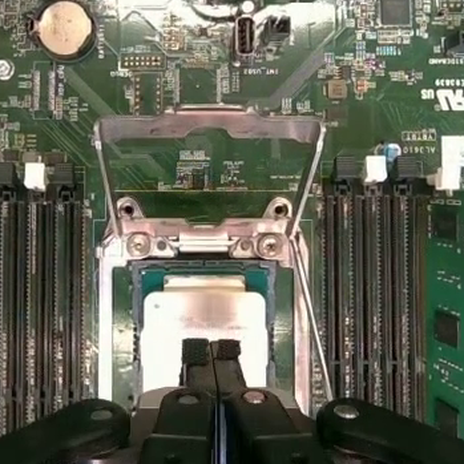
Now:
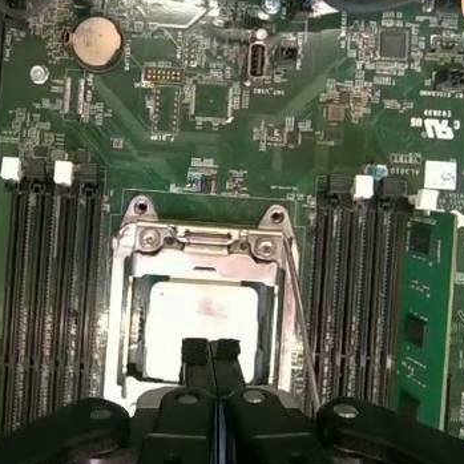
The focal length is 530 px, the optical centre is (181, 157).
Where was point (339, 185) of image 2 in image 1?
[348, 169]
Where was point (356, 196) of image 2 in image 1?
[368, 180]
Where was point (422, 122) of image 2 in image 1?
[434, 94]
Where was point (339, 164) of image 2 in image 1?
[345, 146]
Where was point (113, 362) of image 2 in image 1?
[107, 387]
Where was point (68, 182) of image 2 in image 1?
[41, 187]
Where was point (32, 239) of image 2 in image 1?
[7, 255]
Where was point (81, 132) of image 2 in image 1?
[55, 130]
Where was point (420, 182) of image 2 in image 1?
[437, 161]
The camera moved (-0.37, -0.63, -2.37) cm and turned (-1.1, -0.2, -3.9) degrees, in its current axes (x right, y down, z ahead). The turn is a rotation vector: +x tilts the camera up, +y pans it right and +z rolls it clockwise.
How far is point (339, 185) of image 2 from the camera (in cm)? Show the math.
Same point in image 1: (348, 169)
Lens distortion: small
Without the rotation = (348, 169) rotated by (1.1, 0.2, 3.9) degrees = (349, 170)
Shift in y = 170 - 185 = -15 px
Pixels from centre = 170 - 157 = 13 px
Depth = (focal length × move down - pixels from centre × move ahead) / shift = (530 × (-0.63) - 13 × (-2.37)) / (-15) = (-333.9 - (-30.81)) / (-15) = -303.09 / (-15) = 20.2 cm
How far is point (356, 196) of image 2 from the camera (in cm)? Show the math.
Same point in image 1: (368, 180)
Lens distortion: small
Without the rotation = (368, 180) rotated by (1.1, 0.2, 3.9) degrees = (368, 183)
Shift in y = 183 - 196 = -13 px
Pixels from centre = 183 - 157 = 26 px
Depth = (focal length × move down - pixels from centre × move ahead) / shift = (530 × (-0.63) - 26 × (-2.37)) / (-13) = (-333.9 - (-61.62)) / (-13) = -272.28 / (-13) = 20.9 cm
